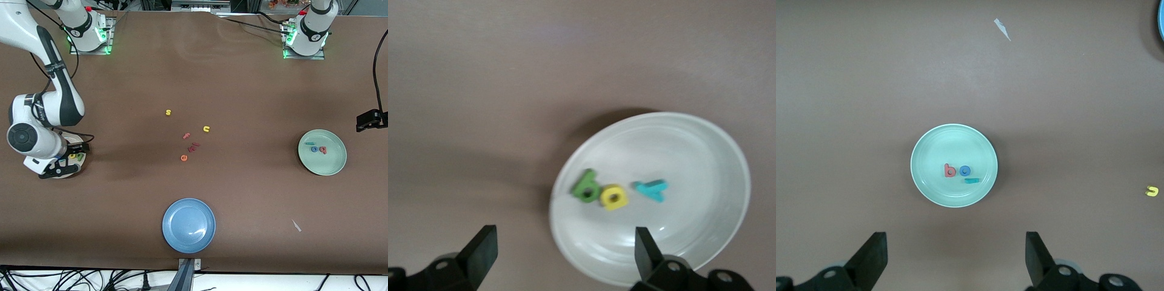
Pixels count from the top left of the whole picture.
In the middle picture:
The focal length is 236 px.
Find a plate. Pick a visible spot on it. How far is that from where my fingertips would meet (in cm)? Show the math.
Where the fingertips would meet: at (567, 231), depth ≈ 16.4 cm
Plate: at (703, 182), depth ≈ 24.5 cm
Forward = object depth - fingertip depth = 24.5 - 16.4 = 8.1 cm
Right of the fingertips ≈ 13.7 cm
Down from the fingertips ≈ -2.2 cm
Distance = √(forward² + right² + down²) = √(8.1² + 13.7² + (-2.2)²) = 16.1 cm
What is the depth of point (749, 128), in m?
0.238
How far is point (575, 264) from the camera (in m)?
0.245
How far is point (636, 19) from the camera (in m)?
0.198
